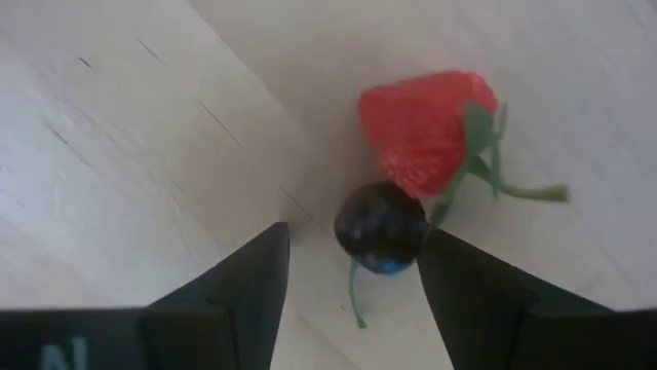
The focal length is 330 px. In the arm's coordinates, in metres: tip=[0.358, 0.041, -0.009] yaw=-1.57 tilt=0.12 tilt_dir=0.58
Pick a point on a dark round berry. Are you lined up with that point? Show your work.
Dark round berry: at (381, 228)
Where the gripper would land: (359, 241)
Offset right in the picture ≈ 0.005 m
Offset up in the picture ≈ 0.012 m
Picture right, in the arm's axes = (cos(yaw), sin(yaw)) = (cos(-1.57), sin(-1.57)) = (0.001, -1.000)
Picture up, in the arm's axes = (-sin(yaw), cos(yaw)) = (1.000, 0.001)
Move = offset right · picture right + offset up · picture up = 0.005 · (0.001, -1.000) + 0.012 · (1.000, 0.001) = (0.012, -0.005) m
Goal = tip + move = (0.358, 0.041) + (0.012, -0.005) = (0.370, 0.036) m
Length of the move = √(0.012² + (-0.005)²) = 0.013 m
Lined up (within 0.02 m)? 0.013 < 0.02, so yes
